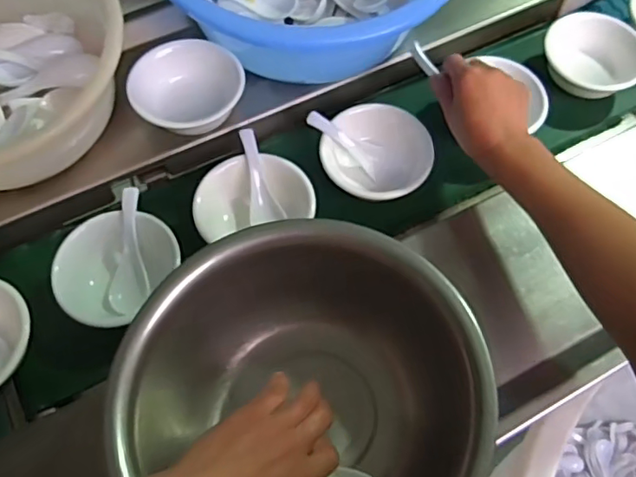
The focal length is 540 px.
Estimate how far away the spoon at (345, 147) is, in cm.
56.0
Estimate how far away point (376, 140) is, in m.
0.553
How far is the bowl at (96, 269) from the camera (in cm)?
51.2
